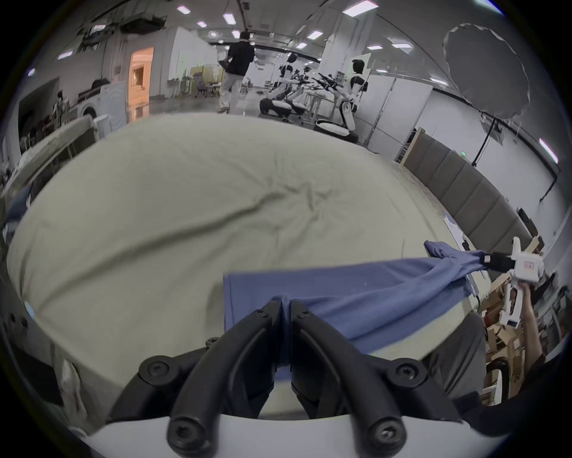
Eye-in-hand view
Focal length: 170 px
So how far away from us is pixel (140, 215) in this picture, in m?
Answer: Pixel (140, 215) has a depth from the camera of 0.212 m.
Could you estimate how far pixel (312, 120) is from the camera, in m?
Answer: Pixel (312, 120) sits 3.923 m from the camera.
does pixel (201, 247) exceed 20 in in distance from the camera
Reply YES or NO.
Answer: NO
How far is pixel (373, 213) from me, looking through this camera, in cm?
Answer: The camera is separated from pixel (373, 213) by 39.8 cm.
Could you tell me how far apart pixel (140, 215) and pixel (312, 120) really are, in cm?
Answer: The distance separating pixel (140, 215) and pixel (312, 120) is roughly 481.1 cm.
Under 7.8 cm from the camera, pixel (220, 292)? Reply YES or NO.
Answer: NO
